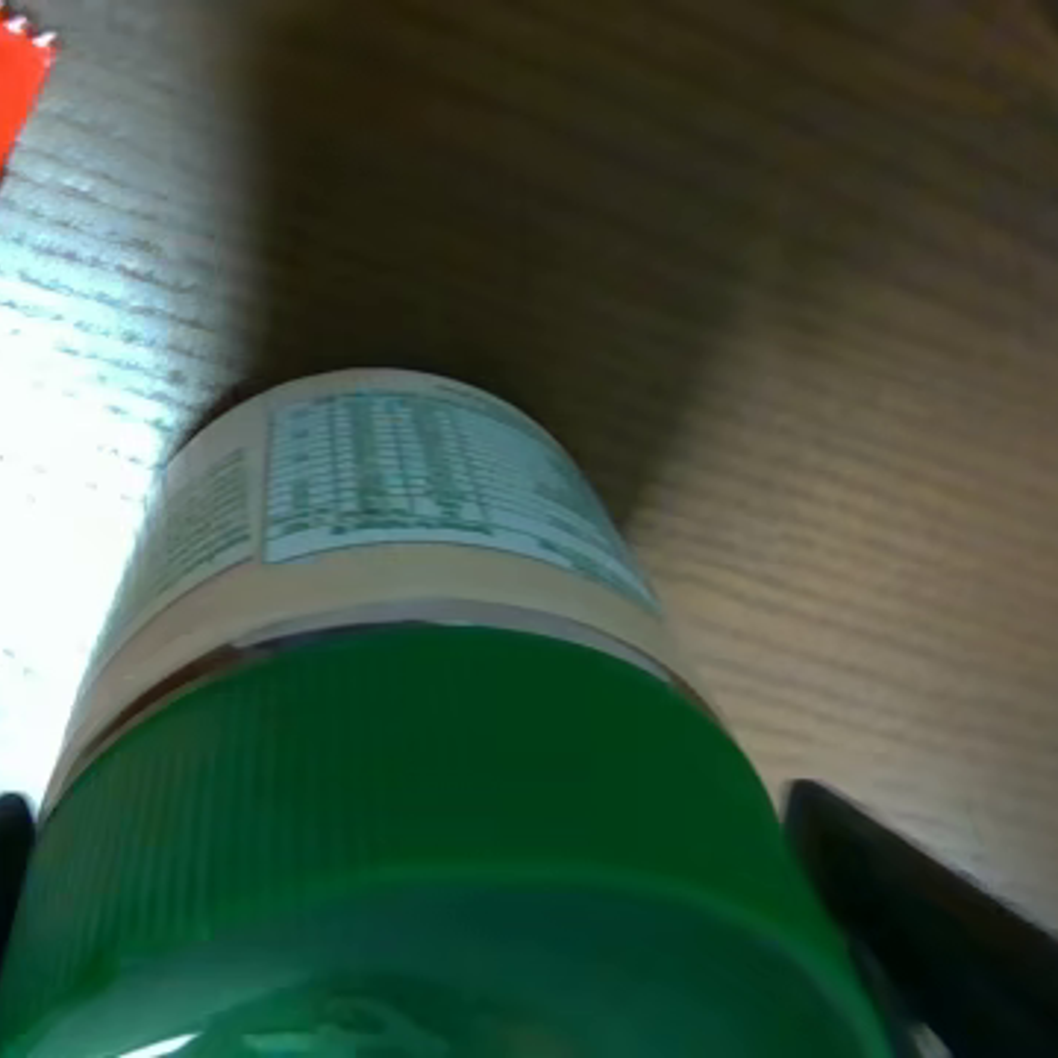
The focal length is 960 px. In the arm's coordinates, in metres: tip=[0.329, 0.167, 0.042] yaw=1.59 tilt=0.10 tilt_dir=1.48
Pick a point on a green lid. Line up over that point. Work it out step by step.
Green lid: at (418, 850)
Going straight down, the gripper lands at: (358, 605)
Offset right in the image ≈ 0.000 m
Offset up in the image ≈ 0.031 m, ignoring height (the point only appears below the landing spot because of the viewpoint)
Image right, in the arm's axes = (cos(yaw), sin(yaw)) = (cos(1.59), sin(1.59)) = (-0.019, 1.000)
Image up, in the arm's axes = (-sin(yaw), cos(yaw)) = (-1.000, -0.019)
Move = offset right × image right + offset up × image up = 0.000 × (-0.019, 1.000) + 0.031 × (-1.000, -0.019) = (-0.031, -0.001) m
New position = tip + move = (0.329, 0.167) + (-0.031, -0.001) = (0.298, 0.166) m
Distance to move = √((-0.031)² + (-0.001)²) = 0.031 m
Lined up already (within 0.02 m)? 0.031 ≥ 0.02, so no
